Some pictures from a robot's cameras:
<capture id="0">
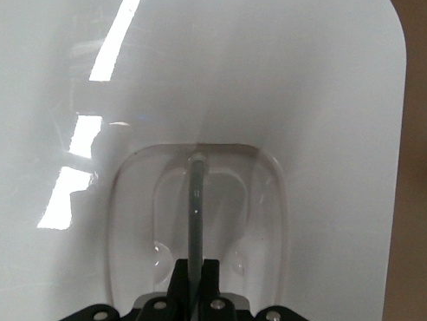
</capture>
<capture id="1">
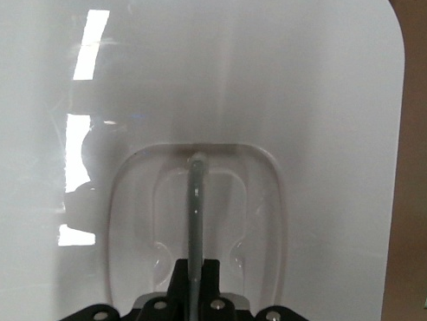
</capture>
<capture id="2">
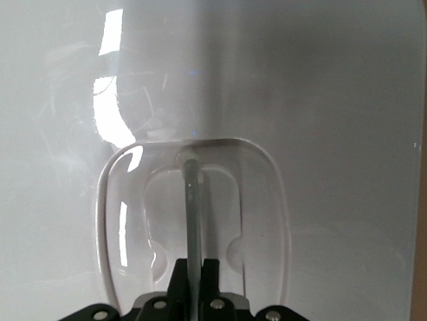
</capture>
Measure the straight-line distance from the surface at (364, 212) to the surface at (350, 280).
~44 mm
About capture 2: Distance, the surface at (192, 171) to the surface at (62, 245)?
That's roughly 82 mm.
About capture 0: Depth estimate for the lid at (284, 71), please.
I'd estimate 178 mm.
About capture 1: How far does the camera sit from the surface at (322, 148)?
The camera is 186 mm from the surface at (322, 148).
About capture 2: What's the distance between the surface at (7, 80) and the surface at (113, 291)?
Just about 123 mm.
